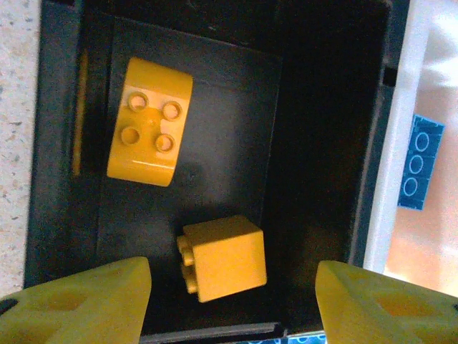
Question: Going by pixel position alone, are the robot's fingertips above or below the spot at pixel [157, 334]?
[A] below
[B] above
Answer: [B]

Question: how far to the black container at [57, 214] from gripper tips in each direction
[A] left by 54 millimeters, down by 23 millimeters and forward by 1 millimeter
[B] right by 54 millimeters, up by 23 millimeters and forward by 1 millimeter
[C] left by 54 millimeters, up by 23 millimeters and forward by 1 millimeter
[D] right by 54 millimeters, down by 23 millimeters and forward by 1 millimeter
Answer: [C]

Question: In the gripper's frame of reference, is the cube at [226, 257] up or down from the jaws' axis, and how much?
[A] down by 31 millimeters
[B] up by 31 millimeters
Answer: [A]

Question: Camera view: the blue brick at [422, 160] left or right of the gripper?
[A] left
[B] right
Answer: [B]

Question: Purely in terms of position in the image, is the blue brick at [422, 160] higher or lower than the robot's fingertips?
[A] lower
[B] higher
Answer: [B]

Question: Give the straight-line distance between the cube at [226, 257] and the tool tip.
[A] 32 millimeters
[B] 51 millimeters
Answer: [B]

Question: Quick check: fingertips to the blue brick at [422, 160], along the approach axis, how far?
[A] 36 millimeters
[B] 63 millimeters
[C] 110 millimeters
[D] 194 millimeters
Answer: [C]

